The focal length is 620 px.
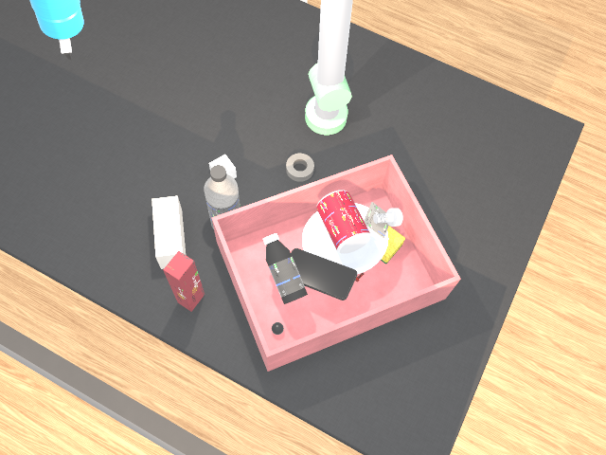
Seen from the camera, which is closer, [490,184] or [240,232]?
[240,232]

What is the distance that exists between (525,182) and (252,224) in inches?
25.13

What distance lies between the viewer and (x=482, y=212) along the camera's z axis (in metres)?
1.391

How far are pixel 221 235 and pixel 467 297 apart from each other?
0.531 meters

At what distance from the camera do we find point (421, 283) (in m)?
1.310

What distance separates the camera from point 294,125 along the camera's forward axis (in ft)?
4.825

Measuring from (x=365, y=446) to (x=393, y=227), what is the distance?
0.463 metres

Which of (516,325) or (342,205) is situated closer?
(342,205)

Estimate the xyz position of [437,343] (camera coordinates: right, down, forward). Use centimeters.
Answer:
(27.4, 23.6, 125.9)

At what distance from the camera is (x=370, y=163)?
1.294 meters

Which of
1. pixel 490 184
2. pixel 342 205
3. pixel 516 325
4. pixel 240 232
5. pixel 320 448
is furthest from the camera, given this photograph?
pixel 516 325

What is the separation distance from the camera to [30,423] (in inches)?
74.30

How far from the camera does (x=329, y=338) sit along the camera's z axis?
1.185 m

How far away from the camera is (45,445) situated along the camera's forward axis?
1863mm

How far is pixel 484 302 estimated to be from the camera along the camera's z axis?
4.266 feet

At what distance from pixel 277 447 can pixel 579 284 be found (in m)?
1.168

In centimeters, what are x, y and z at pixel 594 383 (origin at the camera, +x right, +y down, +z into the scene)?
(94.3, 50.5, 200.8)

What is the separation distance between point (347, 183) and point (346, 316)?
0.917ft

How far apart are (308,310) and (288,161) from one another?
34.8cm

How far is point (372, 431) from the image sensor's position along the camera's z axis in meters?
1.181

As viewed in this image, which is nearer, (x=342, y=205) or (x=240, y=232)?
(x=342, y=205)

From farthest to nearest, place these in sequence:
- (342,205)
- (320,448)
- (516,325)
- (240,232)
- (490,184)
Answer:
(516,325) → (320,448) → (490,184) → (240,232) → (342,205)

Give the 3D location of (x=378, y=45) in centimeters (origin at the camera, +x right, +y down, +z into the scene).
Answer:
(19.2, -46.4, 158.4)
